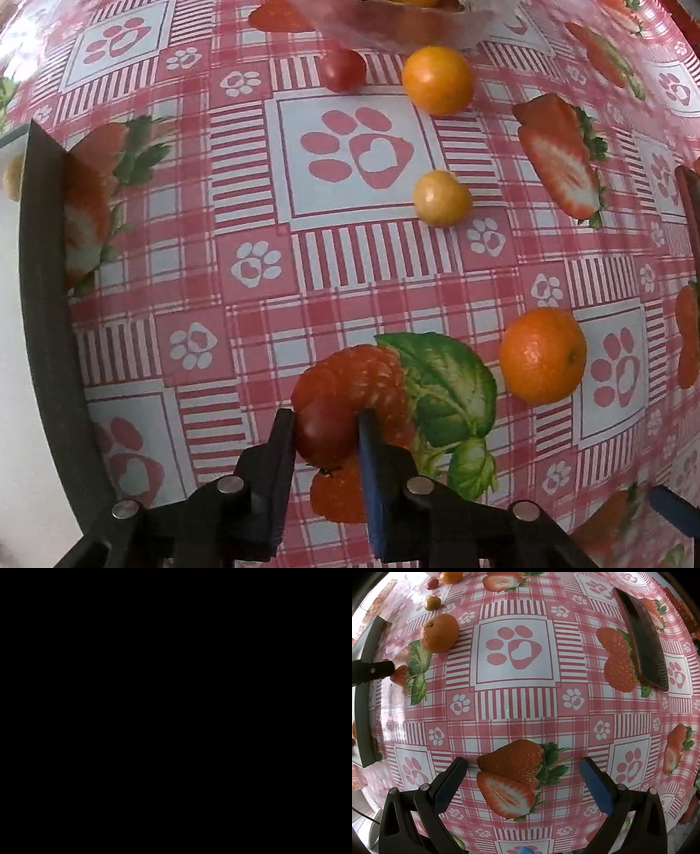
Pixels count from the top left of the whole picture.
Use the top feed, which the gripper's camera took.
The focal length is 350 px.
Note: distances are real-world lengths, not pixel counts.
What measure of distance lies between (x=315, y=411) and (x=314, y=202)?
0.08 metres

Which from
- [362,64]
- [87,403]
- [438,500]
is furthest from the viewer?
[362,64]

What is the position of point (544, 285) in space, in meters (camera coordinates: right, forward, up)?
(0.096, 0.153, 0.002)

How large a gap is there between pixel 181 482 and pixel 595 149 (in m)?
0.30

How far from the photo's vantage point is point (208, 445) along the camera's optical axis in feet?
0.40

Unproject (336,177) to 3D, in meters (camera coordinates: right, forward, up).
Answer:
(-0.006, 0.146, 0.046)

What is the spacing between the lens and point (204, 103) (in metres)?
0.14

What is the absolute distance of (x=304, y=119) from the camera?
0.15 meters

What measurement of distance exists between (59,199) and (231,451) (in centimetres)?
14.8

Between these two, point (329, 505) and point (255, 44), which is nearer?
point (329, 505)

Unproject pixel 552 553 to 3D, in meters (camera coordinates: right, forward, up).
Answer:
(0.041, 0.044, -0.050)

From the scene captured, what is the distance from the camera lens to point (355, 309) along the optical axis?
139mm

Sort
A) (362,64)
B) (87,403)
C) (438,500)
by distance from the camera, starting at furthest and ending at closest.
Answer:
(362,64)
(87,403)
(438,500)

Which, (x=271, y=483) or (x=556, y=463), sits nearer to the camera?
(x=271, y=483)

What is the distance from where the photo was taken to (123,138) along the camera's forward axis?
13.7 cm

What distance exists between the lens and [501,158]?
160mm

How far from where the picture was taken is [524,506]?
58mm

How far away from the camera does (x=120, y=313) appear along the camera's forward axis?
12.5 centimetres

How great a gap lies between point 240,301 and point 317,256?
35 mm

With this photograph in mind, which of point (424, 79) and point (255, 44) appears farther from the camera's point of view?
point (255, 44)

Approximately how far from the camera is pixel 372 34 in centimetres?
13.9

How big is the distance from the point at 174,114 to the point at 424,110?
124 mm

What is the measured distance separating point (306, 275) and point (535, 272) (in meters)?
0.11
